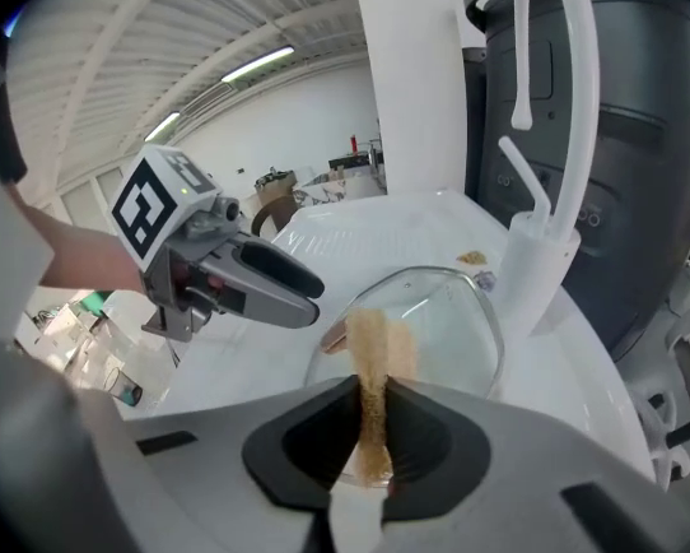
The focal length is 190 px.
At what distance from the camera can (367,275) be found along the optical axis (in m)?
0.37

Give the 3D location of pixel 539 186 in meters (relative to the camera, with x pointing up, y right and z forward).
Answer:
(0.071, 0.145, 0.094)

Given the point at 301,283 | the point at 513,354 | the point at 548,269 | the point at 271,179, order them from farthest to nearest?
the point at 271,179 > the point at 301,283 > the point at 513,354 > the point at 548,269

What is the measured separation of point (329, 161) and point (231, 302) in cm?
183.2

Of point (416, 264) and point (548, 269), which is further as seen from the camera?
point (416, 264)

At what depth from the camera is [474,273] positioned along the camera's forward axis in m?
0.23

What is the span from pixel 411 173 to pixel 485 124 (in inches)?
10.80

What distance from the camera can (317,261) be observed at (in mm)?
408

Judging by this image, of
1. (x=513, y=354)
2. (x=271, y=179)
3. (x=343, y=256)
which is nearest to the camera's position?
(x=513, y=354)

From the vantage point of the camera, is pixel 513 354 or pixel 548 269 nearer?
pixel 548 269

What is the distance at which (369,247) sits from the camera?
17.17 inches

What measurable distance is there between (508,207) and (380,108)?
0.43m

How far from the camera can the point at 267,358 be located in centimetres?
26.2

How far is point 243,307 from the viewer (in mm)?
143

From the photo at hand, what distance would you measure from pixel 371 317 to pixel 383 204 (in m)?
0.48

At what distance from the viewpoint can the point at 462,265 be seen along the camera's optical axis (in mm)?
254

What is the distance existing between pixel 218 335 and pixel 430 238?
466 mm

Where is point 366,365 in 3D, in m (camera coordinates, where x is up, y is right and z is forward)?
(-0.046, 0.010, 0.093)

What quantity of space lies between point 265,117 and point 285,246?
4788 millimetres

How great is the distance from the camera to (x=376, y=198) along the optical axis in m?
0.54

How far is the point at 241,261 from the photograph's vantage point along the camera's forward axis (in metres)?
0.16

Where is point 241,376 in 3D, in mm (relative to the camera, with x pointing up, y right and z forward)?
(-140, -151, 242)

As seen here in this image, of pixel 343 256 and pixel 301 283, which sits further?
pixel 343 256
